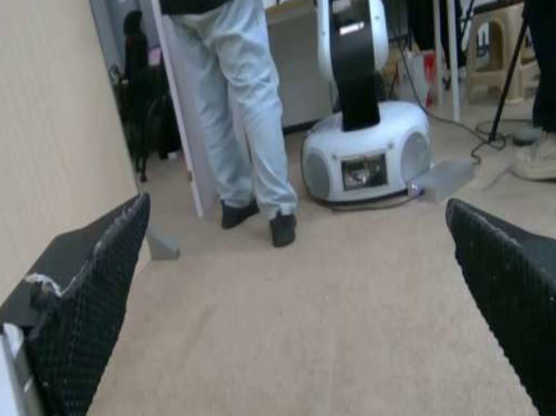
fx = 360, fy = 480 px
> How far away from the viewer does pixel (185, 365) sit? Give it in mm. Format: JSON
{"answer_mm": 920}
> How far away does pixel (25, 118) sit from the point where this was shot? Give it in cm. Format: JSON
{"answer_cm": 97.4}
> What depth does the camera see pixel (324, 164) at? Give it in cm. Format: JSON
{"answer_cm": 145.6}
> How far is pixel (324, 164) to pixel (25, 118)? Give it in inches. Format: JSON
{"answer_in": 40.2}
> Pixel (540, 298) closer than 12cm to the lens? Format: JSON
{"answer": true}
